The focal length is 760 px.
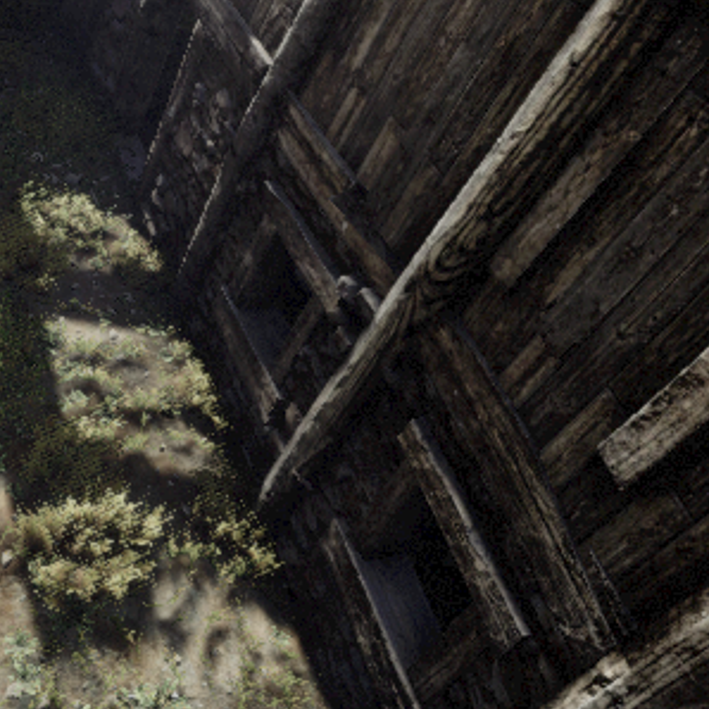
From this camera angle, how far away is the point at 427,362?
201 inches

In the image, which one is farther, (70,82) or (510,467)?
(70,82)

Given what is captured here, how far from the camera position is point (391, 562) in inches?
227

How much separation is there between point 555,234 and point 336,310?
189 centimetres

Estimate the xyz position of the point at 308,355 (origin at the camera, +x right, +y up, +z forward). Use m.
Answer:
(-0.40, 0.01, 6.03)

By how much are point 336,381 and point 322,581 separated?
1550 mm

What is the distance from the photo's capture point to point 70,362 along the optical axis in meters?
6.67

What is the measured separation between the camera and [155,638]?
18.1ft

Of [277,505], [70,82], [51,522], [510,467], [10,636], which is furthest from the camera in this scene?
[70,82]

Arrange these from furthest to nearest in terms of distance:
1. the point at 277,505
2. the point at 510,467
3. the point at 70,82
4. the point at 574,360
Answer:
the point at 70,82
the point at 277,505
the point at 510,467
the point at 574,360

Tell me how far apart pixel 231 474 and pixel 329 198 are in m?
2.47

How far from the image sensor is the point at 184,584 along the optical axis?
232 inches

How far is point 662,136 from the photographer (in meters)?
3.92

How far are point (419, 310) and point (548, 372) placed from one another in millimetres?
961

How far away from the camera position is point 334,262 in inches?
232

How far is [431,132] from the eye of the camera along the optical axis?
5062 millimetres

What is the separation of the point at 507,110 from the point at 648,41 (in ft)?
2.82

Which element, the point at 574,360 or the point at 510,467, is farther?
the point at 510,467

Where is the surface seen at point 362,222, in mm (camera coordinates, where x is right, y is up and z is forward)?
(33, 984, 5618)

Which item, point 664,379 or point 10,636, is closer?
point 664,379

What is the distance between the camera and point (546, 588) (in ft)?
14.5

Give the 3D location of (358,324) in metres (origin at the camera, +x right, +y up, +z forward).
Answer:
(-0.01, 0.24, 5.68)

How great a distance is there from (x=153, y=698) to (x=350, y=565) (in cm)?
161
